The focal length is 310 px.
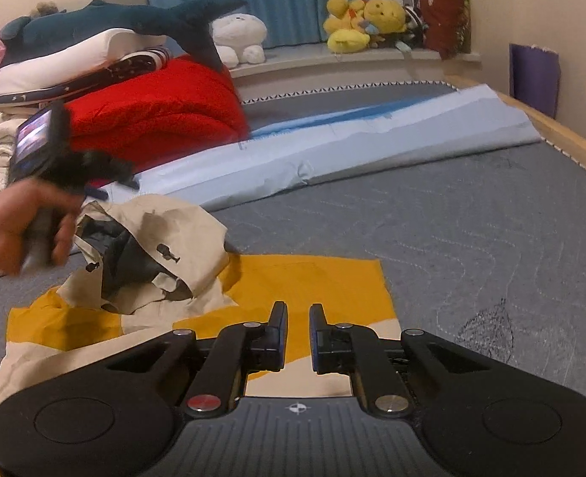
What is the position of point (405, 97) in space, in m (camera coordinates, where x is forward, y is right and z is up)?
(0.941, 0.368, 0.463)

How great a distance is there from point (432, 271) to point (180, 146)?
1.881ft

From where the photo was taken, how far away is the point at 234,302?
368 mm

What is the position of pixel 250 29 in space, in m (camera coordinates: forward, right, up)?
(1.025, -0.166, 0.789)

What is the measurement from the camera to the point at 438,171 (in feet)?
1.914

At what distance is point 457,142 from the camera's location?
2.048 feet

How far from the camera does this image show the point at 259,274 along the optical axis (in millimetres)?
415

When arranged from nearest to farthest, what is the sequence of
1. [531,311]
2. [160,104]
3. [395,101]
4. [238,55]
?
[531,311] < [160,104] < [395,101] < [238,55]

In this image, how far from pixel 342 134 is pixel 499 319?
50.9 centimetres

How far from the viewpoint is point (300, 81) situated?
1.110 meters

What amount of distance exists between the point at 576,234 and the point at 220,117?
75.0 centimetres

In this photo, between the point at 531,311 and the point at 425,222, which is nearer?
the point at 531,311

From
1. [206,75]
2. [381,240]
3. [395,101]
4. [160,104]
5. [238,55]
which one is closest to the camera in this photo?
[381,240]

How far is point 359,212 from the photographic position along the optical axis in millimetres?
510

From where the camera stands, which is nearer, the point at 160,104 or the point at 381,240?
the point at 381,240

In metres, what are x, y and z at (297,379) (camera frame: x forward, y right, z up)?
(0.268, 0.004, -0.125)

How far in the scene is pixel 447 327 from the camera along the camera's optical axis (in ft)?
1.043

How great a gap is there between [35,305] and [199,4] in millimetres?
756

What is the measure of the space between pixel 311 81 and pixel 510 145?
2.493ft

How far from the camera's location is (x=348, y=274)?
37.6 centimetres

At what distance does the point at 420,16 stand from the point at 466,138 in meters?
0.884

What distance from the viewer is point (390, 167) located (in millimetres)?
611
